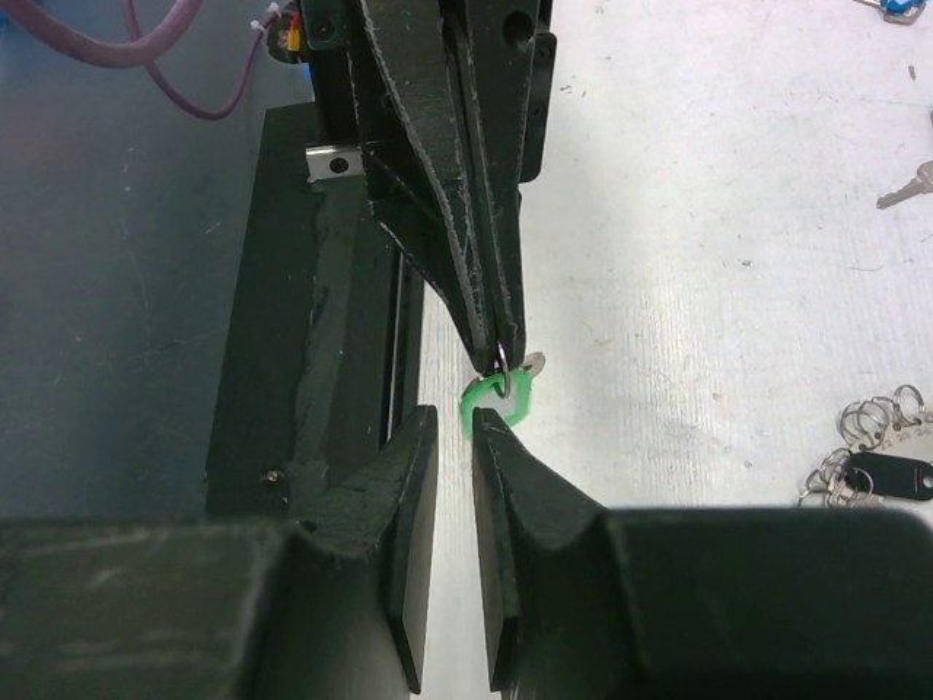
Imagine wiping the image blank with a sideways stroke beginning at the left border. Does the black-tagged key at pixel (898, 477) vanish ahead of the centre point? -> No.
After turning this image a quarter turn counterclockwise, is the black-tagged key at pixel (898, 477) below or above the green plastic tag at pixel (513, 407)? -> Above.
